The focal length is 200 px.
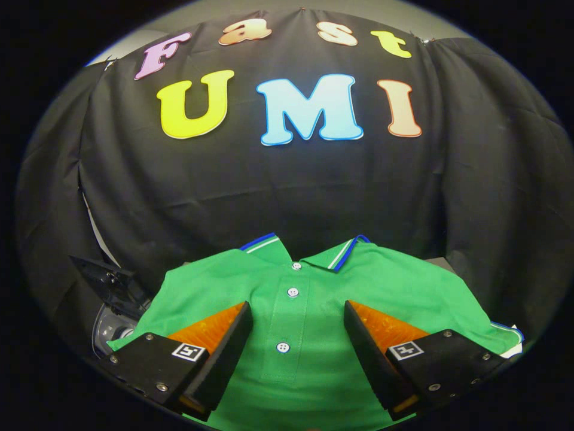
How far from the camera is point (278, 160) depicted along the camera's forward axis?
668mm

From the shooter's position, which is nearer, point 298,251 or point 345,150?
point 345,150

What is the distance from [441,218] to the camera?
25.23 inches

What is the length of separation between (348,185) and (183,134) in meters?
0.665

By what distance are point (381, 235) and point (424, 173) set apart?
0.354 m

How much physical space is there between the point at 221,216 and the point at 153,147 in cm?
44.1

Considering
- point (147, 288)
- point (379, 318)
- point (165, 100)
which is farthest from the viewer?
point (147, 288)

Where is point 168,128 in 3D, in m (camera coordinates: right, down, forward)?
(-0.467, -0.390, 0.588)

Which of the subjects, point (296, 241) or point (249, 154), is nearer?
point (249, 154)

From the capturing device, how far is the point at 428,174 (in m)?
0.624

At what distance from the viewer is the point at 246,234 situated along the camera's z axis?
2.557 ft

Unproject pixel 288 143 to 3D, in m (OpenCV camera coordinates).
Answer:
(0.001, -0.288, 0.641)

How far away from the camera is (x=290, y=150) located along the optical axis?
0.651 meters

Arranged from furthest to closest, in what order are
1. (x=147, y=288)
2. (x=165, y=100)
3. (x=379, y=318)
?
(x=147, y=288), (x=165, y=100), (x=379, y=318)

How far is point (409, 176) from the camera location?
0.643m

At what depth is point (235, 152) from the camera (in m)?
0.660

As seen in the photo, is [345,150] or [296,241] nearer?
[345,150]

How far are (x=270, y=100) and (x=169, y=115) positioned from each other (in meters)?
0.402

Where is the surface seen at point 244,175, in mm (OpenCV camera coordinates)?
(-157, -167, 693)

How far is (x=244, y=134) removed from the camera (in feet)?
2.087

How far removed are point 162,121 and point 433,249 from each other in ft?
4.526

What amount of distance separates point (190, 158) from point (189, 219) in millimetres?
276

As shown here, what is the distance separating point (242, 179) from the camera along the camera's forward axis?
2.286 feet
